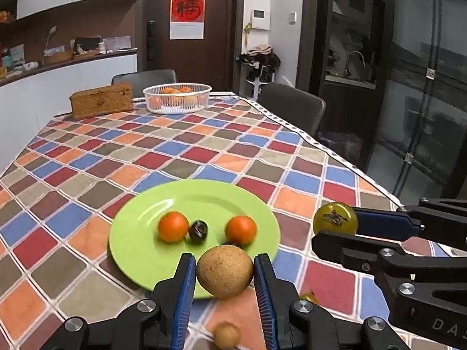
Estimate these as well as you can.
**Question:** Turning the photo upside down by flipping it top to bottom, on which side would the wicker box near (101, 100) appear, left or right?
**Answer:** Left.

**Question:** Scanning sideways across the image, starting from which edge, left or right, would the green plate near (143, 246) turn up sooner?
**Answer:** Left.

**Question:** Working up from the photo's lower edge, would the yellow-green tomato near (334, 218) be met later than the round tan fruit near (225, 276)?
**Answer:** Yes.

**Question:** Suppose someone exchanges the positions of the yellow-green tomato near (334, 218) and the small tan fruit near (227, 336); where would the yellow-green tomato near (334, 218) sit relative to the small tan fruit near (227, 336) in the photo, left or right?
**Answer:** Left.

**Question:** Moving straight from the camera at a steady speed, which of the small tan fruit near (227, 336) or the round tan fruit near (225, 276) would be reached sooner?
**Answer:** The round tan fruit.

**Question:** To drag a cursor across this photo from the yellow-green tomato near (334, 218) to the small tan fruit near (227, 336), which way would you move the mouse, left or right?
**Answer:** Left.

